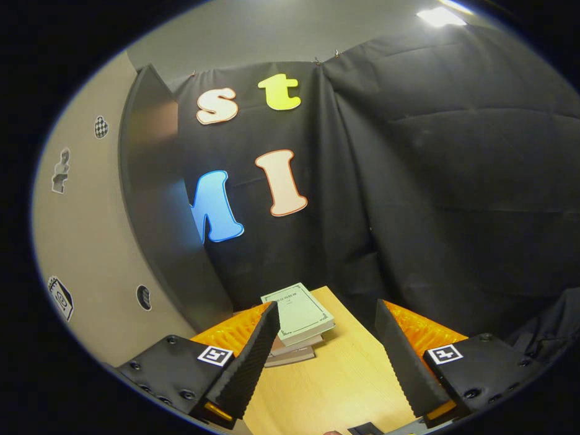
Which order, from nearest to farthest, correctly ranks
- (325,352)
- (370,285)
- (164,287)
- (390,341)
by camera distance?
(390,341), (164,287), (325,352), (370,285)

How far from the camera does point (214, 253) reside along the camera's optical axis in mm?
752

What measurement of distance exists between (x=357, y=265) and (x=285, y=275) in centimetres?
33.9

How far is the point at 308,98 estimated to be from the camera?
33.71 inches

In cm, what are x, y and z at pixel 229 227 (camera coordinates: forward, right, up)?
(75.2, -23.9, -4.3)

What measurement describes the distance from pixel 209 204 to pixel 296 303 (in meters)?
0.506

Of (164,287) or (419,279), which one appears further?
(419,279)

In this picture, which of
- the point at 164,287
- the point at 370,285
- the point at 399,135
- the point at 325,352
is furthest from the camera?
the point at 370,285

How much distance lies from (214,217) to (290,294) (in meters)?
0.424

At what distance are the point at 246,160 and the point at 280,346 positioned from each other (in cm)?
76.6

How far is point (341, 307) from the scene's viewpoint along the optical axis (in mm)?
605

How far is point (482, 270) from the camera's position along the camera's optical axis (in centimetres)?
39.4

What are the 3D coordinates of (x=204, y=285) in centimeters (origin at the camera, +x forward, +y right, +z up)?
(46.0, -23.1, -19.5)

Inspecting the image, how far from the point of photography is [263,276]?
0.827 meters

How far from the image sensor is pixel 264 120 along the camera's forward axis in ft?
2.666

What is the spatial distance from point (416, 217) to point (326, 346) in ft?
1.884

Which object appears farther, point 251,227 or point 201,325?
point 251,227

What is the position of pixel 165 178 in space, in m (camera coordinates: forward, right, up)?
(0.400, -0.303, 0.104)

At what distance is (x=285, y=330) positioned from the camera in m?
0.440

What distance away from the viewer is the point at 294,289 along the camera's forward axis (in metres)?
0.645

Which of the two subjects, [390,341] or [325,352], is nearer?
[390,341]

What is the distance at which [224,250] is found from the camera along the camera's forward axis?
2.520 feet

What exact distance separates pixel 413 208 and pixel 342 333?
0.537 meters
